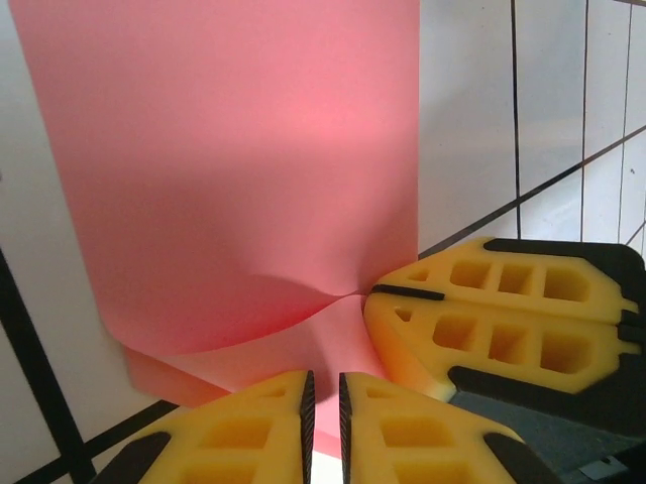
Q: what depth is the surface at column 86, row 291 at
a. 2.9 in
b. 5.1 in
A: a
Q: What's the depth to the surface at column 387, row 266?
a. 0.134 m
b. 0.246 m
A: a
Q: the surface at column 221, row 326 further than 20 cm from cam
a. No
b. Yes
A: a
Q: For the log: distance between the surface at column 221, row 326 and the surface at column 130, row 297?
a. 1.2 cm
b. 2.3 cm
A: b
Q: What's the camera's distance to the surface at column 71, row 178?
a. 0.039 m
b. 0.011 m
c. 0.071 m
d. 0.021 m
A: c
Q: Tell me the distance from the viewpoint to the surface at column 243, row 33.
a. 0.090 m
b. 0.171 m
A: a
